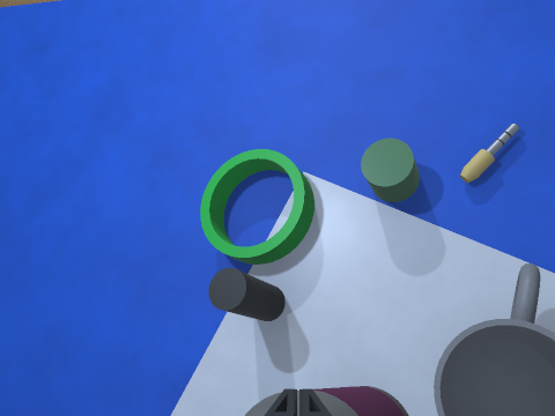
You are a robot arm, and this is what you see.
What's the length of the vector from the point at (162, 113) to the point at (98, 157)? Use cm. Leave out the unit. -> 8.5
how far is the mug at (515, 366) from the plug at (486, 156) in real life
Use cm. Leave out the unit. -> 14.3
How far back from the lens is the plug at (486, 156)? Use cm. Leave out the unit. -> 32.2
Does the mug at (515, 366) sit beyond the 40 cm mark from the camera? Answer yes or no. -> No
